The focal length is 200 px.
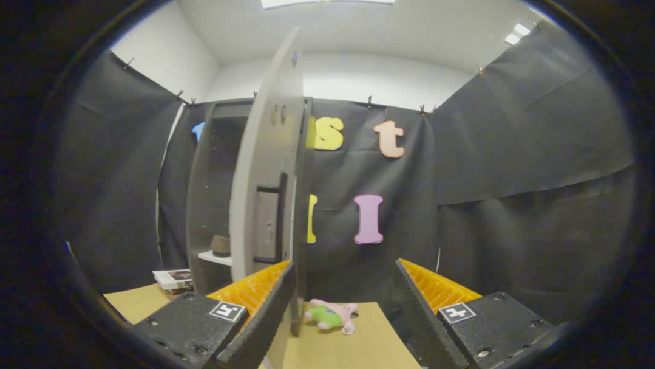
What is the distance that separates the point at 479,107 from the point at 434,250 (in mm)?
947

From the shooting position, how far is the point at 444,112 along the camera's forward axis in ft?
3.241

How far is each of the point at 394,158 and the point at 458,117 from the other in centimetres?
49.4

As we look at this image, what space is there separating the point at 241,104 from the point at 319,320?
3.063 ft

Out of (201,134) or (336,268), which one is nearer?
(201,134)

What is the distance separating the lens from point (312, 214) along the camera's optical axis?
1.028m

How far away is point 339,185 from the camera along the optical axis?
41.94 inches

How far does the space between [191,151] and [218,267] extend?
89.0cm

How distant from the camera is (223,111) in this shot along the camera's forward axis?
2.037 feet

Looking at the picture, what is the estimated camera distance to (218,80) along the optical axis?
1.725m

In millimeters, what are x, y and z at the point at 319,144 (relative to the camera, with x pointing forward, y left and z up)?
(1117, 48, 267)

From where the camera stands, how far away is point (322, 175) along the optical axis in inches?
42.40

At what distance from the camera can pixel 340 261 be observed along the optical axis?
3.201ft

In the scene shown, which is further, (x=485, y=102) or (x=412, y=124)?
(x=412, y=124)

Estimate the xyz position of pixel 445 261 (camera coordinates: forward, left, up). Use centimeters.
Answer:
(84.7, -63.4, -48.5)

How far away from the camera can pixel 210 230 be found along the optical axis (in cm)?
65.8

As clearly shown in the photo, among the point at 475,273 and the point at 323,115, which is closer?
the point at 475,273

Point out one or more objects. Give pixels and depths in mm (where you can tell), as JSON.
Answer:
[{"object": "black handle", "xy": [281, 217]}, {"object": "wooden table", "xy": [350, 360]}, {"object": "grey shoe cabinet", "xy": [210, 165], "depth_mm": 663}, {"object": "dark brown shoe", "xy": [221, 245], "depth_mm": 567}]
